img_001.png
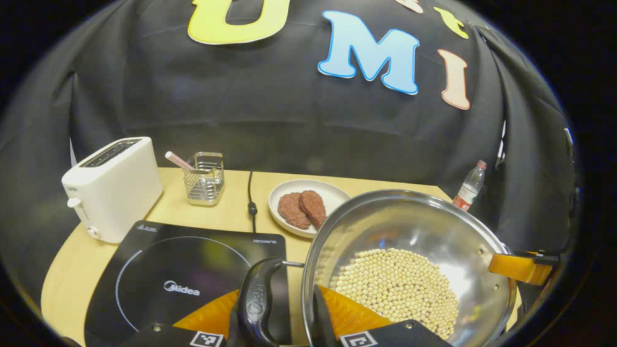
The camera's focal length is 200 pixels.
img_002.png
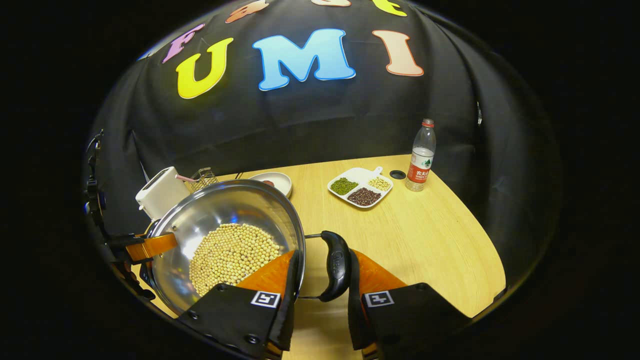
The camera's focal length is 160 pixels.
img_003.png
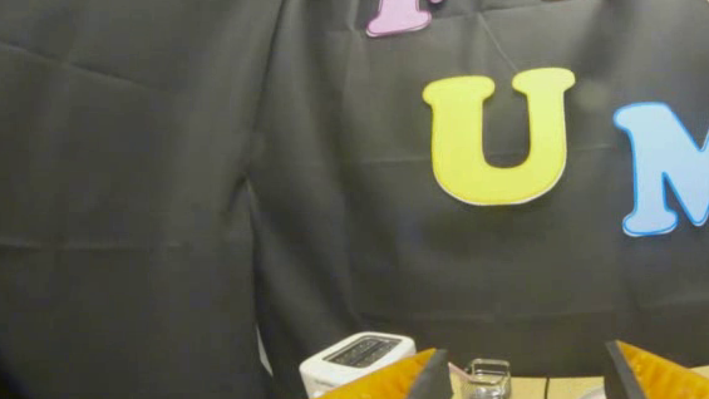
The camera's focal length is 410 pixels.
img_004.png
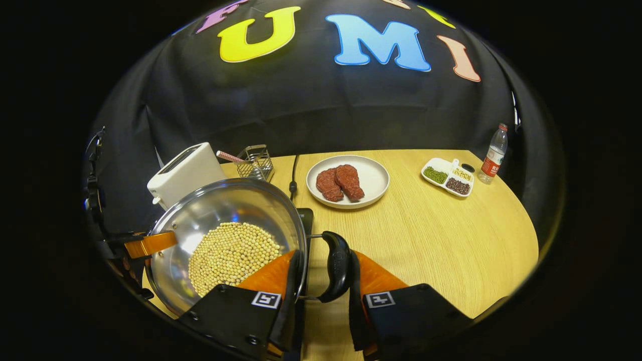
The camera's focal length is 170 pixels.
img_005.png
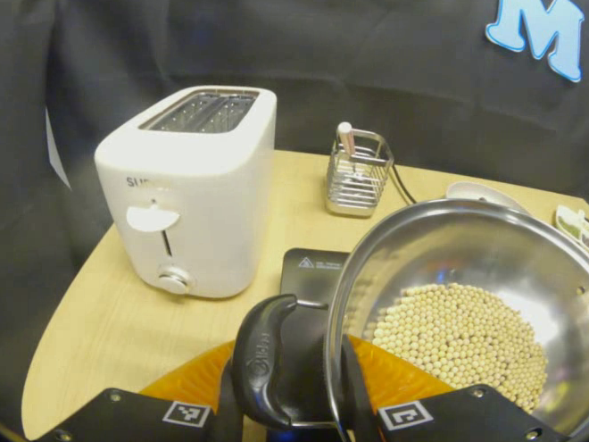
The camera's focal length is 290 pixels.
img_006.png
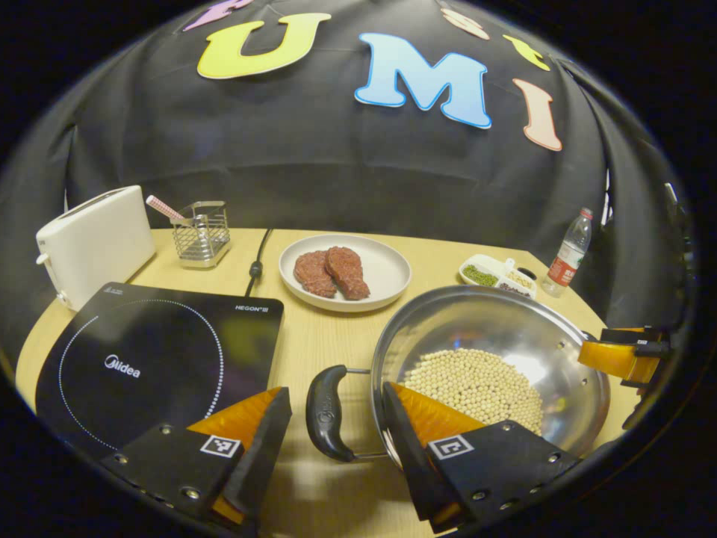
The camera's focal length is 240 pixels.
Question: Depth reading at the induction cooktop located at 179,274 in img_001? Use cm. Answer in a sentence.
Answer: Judging by eye, the induction cooktop located at 179,274 in img_001 is 19.5 centimetres from the camera.

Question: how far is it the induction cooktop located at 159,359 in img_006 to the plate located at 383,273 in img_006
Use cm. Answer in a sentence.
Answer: The direct distance between the induction cooktop located at 159,359 in img_006 and the plate located at 383,273 in img_006 works out to 35.8 centimetres.

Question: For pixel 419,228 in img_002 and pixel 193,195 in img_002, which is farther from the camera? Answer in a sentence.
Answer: Between pixel 419,228 in img_002 and pixel 193,195 in img_002, the greater distance from the camera belongs to pixel 419,228 in img_002.

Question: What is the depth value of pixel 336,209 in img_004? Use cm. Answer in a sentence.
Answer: Pixel 336,209 in img_004 sits 34.5 centimetres from the camera.

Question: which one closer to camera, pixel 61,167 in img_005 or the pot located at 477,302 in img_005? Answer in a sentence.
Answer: Between the pot located at 477,302 in img_005 and pixel 61,167 in img_005, the nearer to the camera turns out to be the pot located at 477,302 in img_005.

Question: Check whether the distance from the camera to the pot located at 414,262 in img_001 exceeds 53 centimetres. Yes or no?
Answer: No

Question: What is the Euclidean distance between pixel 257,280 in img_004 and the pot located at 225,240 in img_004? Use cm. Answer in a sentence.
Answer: Pixel 257,280 in img_004 and the pot located at 225,240 in img_004 are 15.9 centimetres apart.

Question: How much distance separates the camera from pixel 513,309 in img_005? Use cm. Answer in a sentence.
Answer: Looking through the camera, pixel 513,309 in img_005 is about 21.5 centimetres away.

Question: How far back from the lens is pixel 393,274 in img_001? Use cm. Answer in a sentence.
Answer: The image puts pixel 393,274 in img_001 at a depth of 19.9 centimetres.

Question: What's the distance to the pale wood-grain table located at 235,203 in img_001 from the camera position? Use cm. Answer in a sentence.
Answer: Along the camera's viewing axis, the pale wood-grain table located at 235,203 in img_001 is 46.2 centimetres out.

